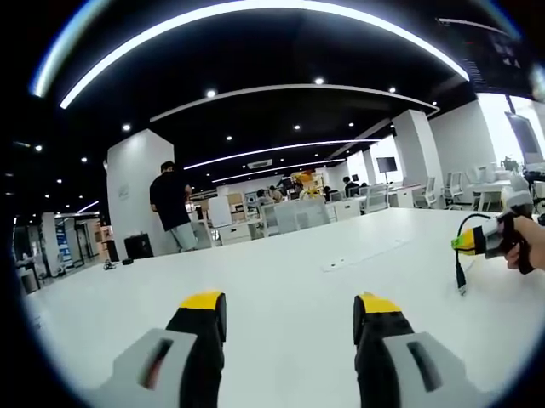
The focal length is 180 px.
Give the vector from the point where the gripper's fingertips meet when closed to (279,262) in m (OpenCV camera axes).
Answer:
(-0.017, 0.115, 0.422)

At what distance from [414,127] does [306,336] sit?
4.49 m

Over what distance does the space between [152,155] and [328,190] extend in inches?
162.21

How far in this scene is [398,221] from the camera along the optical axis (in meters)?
0.70

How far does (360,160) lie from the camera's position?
572.0cm

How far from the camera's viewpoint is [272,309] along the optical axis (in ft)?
0.94

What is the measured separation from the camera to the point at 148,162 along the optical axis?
2.08 m

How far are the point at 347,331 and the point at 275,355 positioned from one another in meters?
0.10

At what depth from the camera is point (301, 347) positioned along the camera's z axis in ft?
0.60

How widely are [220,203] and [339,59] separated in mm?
2787

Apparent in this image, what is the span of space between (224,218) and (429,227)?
225.5cm

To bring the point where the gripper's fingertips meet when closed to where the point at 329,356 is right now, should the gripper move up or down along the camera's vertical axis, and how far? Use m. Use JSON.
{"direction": "down", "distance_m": 0.125}

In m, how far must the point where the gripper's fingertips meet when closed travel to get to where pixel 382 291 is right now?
0.24

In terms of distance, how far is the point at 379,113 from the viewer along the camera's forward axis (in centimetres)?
374.7

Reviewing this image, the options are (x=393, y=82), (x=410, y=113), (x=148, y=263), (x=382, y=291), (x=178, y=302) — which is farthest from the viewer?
(x=410, y=113)

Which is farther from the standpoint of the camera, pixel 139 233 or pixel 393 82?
pixel 393 82

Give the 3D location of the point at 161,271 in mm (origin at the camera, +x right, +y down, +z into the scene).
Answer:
(-525, 262, 589)

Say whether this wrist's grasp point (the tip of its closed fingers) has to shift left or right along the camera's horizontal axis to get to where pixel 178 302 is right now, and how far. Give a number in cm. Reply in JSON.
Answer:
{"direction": "left", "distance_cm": 26.0}

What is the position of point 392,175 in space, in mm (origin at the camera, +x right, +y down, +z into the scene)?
(3640, -1167, 5321)

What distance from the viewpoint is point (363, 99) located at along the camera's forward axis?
312.4 centimetres

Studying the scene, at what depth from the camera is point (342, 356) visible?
0.489 ft

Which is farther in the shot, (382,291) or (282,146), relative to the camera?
(282,146)

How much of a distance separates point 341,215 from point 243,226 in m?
1.34

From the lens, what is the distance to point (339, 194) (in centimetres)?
440.1

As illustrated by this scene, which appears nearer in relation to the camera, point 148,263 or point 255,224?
point 148,263

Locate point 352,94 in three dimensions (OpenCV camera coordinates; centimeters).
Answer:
(135.2, -235.3, 294.9)

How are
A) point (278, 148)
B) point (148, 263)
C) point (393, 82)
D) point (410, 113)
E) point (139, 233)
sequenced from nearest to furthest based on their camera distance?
point (148, 263) < point (139, 233) < point (393, 82) < point (410, 113) < point (278, 148)
